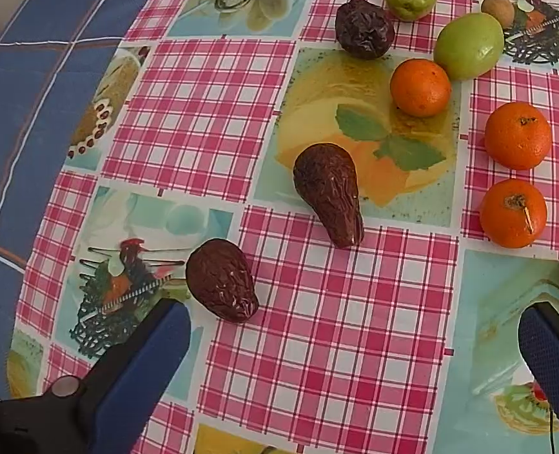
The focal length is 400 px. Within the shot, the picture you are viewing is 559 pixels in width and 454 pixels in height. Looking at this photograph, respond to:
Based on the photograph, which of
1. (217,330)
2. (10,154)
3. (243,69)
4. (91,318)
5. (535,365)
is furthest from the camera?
(10,154)

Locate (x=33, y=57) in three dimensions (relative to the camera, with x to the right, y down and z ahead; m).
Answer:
(-0.289, -0.176, 0.355)

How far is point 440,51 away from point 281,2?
14.2cm

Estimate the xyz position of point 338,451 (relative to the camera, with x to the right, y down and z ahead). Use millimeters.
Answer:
(25, 115, 178)

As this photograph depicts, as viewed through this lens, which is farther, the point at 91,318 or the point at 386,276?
the point at 91,318

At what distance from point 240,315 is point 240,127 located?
0.12 metres

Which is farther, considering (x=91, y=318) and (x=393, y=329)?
(x=91, y=318)

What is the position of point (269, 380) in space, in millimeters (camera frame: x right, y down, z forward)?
(-7, 81, 200)

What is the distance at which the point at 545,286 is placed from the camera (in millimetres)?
175

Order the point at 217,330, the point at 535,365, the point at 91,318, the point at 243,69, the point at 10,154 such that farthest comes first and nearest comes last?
the point at 10,154 > the point at 243,69 > the point at 91,318 > the point at 217,330 > the point at 535,365

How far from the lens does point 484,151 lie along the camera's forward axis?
0.20 meters

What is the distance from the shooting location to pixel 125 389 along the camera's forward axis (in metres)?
0.08

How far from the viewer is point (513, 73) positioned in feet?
0.70

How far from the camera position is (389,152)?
22.0cm

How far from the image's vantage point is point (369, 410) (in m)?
0.18

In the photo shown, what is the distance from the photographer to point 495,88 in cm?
21.4

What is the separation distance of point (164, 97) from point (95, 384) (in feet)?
0.80

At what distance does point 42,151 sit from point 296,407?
0.29 meters

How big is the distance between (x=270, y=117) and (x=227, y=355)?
147mm

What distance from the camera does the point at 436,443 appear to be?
6.56 inches

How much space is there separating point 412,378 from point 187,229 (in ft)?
0.50

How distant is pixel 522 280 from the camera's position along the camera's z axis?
180 mm

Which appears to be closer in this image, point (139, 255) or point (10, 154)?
point (139, 255)
